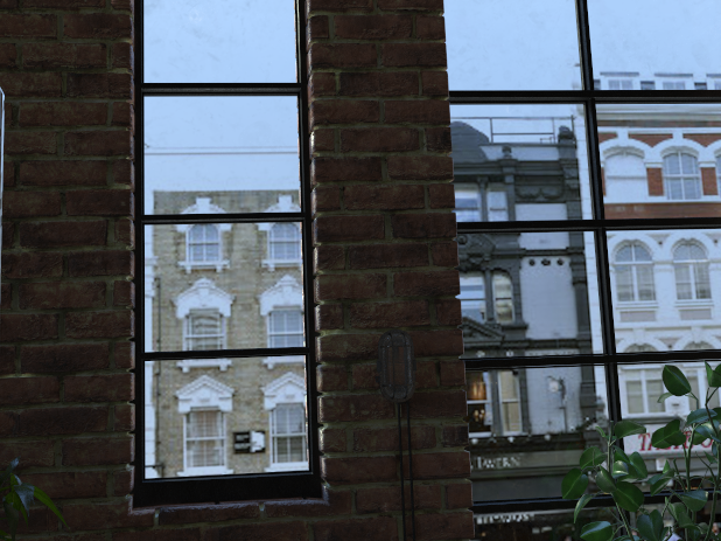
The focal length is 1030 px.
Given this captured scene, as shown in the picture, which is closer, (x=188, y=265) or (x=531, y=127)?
(x=188, y=265)

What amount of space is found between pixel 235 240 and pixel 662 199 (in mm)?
1135

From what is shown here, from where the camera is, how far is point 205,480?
2.28 m

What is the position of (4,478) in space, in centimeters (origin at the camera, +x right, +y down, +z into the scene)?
(-61, 35, 178)

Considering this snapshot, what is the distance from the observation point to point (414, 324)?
2.28 metres

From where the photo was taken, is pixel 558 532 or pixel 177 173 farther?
pixel 558 532

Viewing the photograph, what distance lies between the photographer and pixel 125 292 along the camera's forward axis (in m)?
2.19

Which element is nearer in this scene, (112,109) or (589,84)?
(112,109)

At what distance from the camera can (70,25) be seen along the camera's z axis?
87.9 inches

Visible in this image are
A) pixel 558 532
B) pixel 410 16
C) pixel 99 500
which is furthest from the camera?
pixel 558 532

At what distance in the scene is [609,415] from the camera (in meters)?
2.63

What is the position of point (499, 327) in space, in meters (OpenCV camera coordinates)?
(0.35, 0.14, 2.61)

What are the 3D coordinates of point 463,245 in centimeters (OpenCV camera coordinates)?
(26, -6, 262)

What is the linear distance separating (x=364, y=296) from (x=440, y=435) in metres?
0.34

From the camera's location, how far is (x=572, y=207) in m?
2.67

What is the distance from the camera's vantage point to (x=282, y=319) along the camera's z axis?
2382 mm

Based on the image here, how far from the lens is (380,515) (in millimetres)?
2231

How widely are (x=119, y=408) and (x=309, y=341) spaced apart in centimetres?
45

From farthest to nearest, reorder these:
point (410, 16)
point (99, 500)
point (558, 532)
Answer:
point (558, 532) → point (410, 16) → point (99, 500)

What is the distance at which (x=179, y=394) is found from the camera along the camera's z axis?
233cm

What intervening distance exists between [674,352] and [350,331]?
0.92m

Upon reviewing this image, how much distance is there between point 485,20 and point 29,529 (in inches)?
65.1

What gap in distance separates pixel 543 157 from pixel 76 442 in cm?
135
